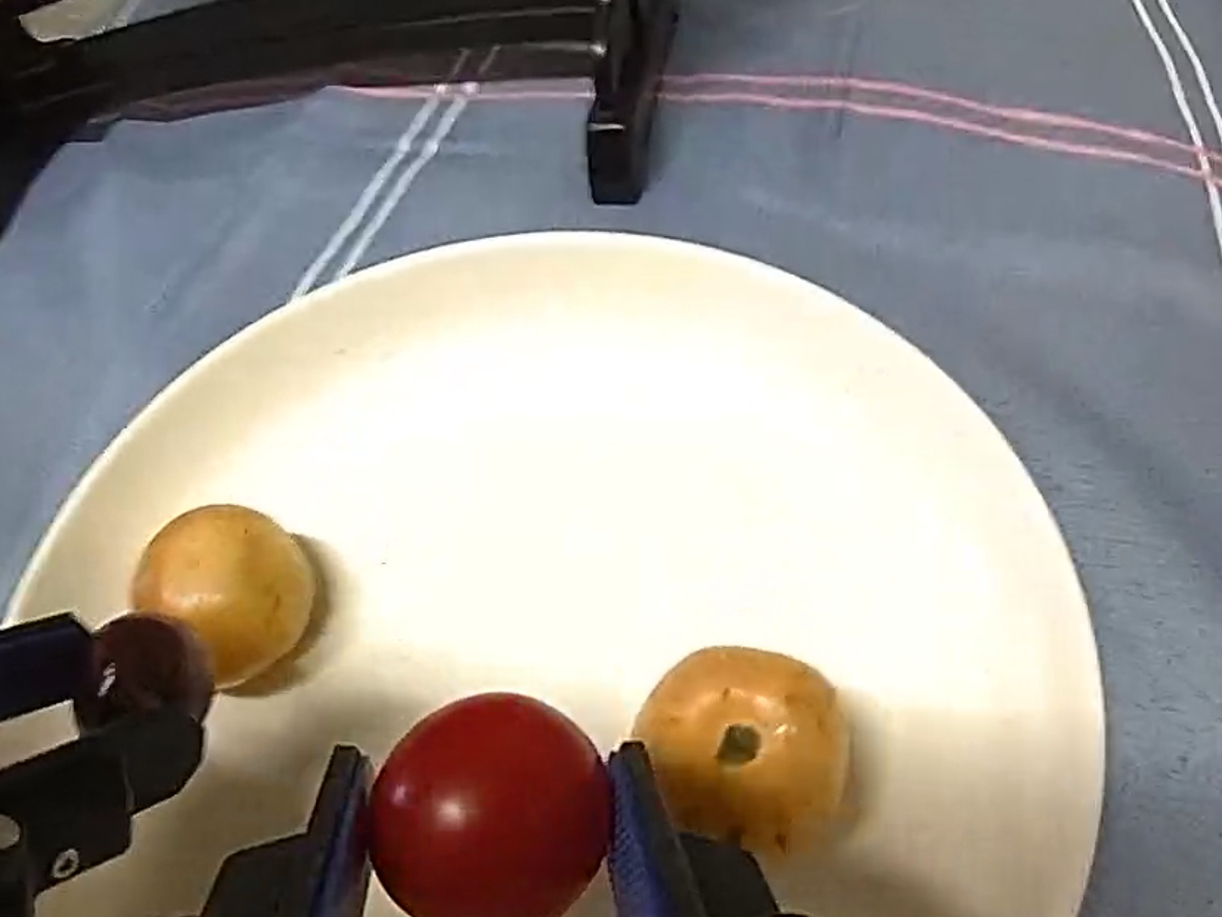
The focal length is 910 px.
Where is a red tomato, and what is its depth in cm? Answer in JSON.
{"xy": [492, 801], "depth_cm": 10.3}
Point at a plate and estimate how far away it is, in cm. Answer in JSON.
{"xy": [565, 461], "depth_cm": 23.1}
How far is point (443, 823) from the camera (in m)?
0.10
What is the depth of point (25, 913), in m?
0.10
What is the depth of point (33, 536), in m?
0.28
